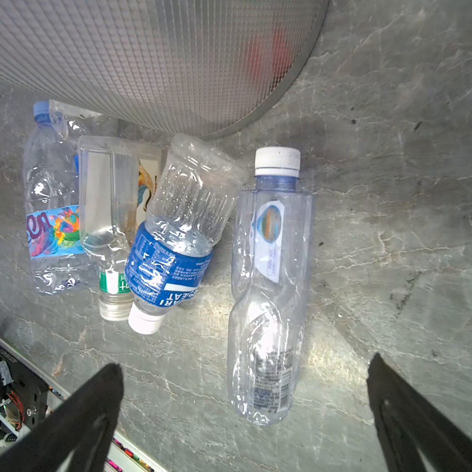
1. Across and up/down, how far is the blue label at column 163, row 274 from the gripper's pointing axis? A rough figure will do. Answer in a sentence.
Shift 60mm left and 33mm down.
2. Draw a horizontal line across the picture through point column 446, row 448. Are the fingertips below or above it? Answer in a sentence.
The fingertips appear above point column 446, row 448 in the picture.
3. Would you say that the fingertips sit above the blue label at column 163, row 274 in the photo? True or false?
False.
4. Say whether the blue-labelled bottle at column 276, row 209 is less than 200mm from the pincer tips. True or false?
True.
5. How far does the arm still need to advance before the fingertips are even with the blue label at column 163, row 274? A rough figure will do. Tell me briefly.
Looks like 104mm.
